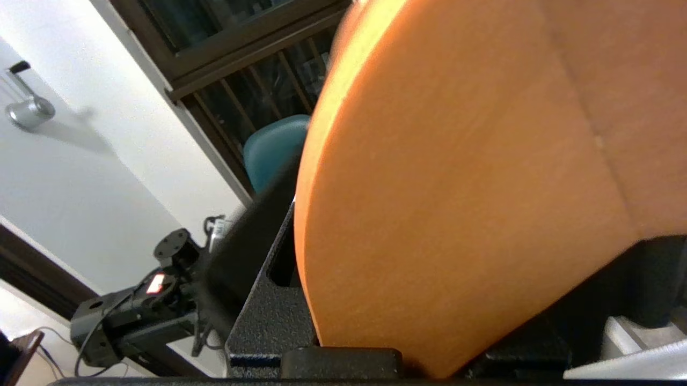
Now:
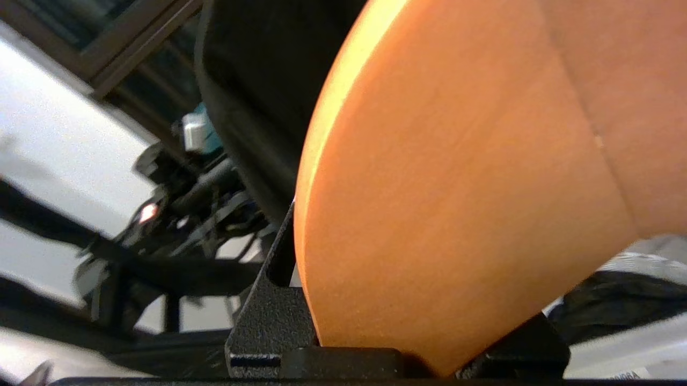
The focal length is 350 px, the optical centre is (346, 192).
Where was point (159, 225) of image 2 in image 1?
[161, 302]
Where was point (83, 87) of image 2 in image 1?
[165, 83]
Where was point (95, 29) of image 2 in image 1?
[195, 39]
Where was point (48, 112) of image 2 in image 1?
[129, 99]
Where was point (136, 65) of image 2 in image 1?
[221, 77]
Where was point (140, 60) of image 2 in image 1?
[225, 75]
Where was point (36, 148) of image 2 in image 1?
[108, 126]
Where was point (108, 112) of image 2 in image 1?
[179, 112]
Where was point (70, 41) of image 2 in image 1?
[172, 44]
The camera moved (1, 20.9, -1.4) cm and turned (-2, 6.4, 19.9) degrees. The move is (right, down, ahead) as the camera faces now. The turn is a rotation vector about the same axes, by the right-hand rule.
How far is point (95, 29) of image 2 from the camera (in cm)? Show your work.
Same point in image 1: (195, 39)
Lens distortion: small
Without the rotation = (195, 39) rotated by (2, -6.4, -19.9) degrees = (94, 87)
Shift in y = 87 - 29 = 58 px
Pixels from centre = 87 - 192 = -105 px
Depth = (focal length * move down - pixels from centre * move ahead) / shift = (350 * 20.9 - (-105) * (-1.4)) / 58 = (7315 - 147) / 58 = 7168 / 58 = 123.6 cm
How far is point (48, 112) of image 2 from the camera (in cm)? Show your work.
Same point in image 1: (129, 99)
Lens distortion: small
Without the rotation = (129, 99) rotated by (2, -6.4, -19.9) degrees = (46, 172)
Shift in y = 172 - 112 = 60 px
Pixels from centre = 172 - 192 = -20 px
Depth = (focal length * move down - pixels from centre * move ahead) / shift = (350 * 20.9 - (-20) * (-1.4)) / 60 = (7315 - 28) / 60 = 7287 / 60 = 121.5 cm
